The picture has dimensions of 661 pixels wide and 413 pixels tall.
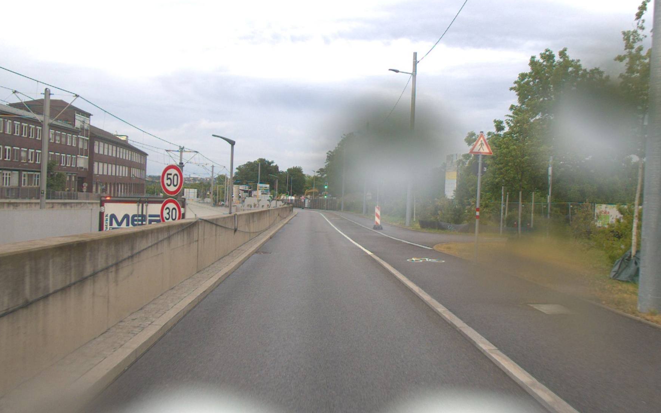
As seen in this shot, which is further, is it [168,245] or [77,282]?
[168,245]

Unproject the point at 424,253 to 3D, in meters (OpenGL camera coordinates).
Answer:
(2.84, -1.36, -18.27)

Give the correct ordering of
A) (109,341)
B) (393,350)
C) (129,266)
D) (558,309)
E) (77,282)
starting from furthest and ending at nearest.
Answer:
(558,309)
(129,266)
(393,350)
(109,341)
(77,282)

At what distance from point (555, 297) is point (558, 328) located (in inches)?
102

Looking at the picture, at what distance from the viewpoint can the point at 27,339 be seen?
14.9ft

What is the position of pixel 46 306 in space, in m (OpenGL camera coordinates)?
(-2.22, -0.74, -4.75)

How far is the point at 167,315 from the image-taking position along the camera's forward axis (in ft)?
24.6

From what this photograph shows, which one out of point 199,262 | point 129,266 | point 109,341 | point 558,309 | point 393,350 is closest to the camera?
point 109,341

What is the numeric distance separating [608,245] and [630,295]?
578 centimetres

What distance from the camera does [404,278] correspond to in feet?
39.7

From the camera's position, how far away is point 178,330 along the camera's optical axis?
7252mm

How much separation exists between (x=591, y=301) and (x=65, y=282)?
296 inches

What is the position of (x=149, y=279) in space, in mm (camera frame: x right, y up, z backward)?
(-2398, -916, -8077)

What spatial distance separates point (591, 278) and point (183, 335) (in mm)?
8664

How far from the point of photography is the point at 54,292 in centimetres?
500

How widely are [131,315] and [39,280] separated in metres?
2.61

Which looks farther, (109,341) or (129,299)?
(129,299)

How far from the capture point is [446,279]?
1198 centimetres

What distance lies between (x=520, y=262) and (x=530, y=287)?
477cm

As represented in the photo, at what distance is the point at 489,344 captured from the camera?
21.3 feet

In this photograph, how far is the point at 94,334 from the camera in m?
5.99

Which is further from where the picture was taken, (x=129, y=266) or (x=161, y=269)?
(x=161, y=269)

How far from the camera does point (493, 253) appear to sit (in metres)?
18.6
